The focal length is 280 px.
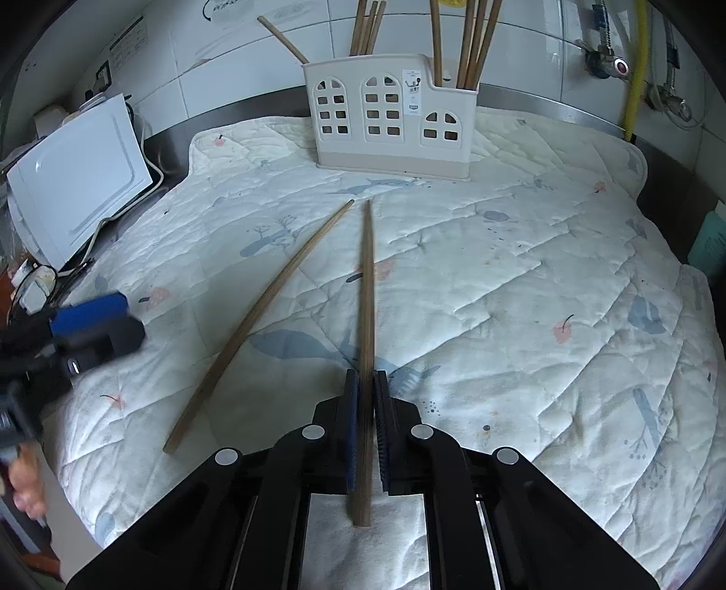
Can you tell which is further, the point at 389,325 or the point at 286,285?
the point at 286,285

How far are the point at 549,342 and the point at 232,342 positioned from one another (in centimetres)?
18.0

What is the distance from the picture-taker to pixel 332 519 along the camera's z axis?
8.7 centimetres

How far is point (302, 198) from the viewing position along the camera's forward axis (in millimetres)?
265

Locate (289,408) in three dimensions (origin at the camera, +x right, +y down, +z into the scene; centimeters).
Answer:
(-3.4, 4.6, 12.2)

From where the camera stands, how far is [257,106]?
34.5 centimetres

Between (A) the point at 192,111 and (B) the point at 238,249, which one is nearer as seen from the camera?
(B) the point at 238,249

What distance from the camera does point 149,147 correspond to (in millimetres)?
427

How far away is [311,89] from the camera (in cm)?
24.5

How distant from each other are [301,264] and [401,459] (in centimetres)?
15.0

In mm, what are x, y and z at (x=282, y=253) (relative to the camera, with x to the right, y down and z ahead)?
(-60, -42, 201)

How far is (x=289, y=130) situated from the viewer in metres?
0.35

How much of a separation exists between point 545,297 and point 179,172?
0.69 m

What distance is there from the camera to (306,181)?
0.970 ft

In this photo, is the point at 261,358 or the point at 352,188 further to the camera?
the point at 352,188

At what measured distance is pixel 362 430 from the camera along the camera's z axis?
111 mm

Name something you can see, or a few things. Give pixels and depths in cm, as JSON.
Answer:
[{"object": "chopstick", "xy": [368, 291], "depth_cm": 16.6}]

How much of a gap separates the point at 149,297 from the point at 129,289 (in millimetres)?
45
